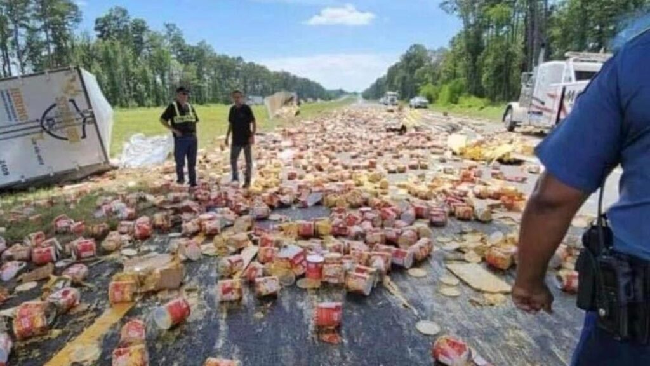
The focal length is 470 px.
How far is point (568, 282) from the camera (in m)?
3.508
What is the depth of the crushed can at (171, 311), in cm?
309.0
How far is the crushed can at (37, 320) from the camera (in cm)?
304.7
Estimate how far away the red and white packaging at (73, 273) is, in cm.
396.3
